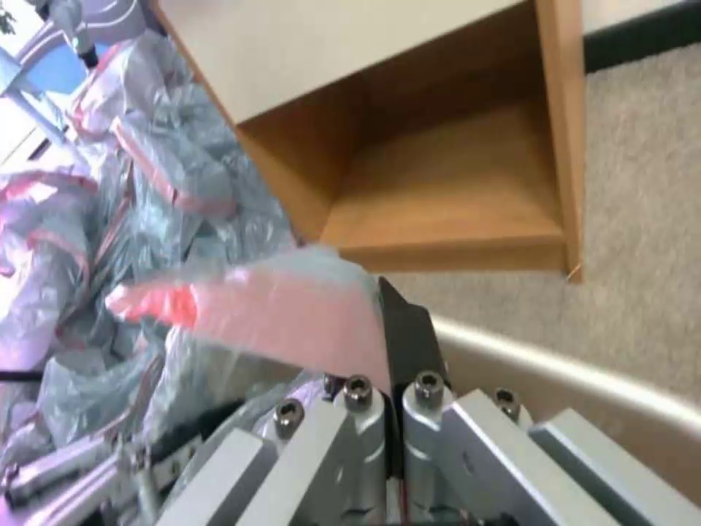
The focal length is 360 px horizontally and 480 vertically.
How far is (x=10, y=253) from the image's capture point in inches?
32.82

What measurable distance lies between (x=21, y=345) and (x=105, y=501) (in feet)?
2.618

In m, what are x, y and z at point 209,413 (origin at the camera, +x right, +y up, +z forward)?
(-0.085, -0.067, 0.212)

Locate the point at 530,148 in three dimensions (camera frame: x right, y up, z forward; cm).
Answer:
(24.9, 12.0, 48.9)

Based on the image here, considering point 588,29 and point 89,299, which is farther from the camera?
point 89,299

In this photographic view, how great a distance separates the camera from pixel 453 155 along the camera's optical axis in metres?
0.557

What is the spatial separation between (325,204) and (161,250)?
0.419 meters

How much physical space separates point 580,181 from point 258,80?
15.71 inches

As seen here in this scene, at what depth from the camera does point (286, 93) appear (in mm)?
437

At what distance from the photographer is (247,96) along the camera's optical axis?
46.0cm

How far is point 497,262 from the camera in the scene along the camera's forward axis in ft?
1.588

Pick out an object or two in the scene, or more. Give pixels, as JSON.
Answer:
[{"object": "cream plastic trash can", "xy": [583, 379]}]

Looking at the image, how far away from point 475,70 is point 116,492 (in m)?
0.669

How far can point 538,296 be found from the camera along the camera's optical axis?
452mm

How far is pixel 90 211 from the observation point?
919 millimetres

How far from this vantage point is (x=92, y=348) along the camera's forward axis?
2.668 feet

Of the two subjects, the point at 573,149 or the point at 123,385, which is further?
the point at 123,385

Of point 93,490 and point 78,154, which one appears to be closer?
point 93,490
